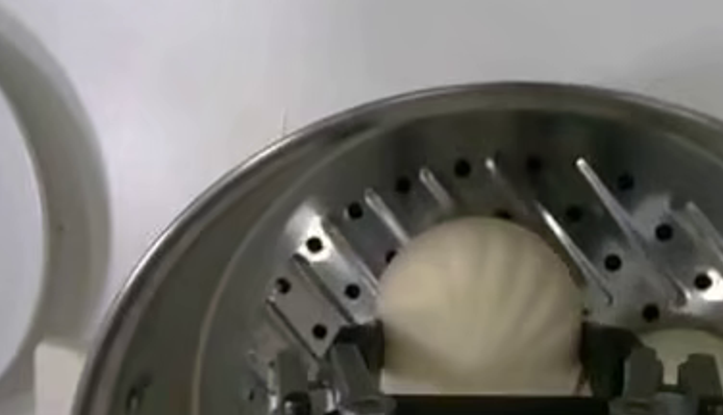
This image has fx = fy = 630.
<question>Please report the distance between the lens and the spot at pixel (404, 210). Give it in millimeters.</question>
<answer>255 mm.</answer>
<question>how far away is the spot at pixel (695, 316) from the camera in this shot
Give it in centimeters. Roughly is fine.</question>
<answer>23 cm.</answer>
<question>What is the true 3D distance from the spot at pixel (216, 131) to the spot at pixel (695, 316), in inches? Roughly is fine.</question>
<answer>12 in.</answer>
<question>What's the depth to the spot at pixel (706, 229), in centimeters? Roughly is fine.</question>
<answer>23 cm.</answer>
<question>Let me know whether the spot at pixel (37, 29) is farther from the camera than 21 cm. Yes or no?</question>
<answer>Yes.</answer>
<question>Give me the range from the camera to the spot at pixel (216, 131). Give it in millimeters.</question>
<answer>428 mm.</answer>
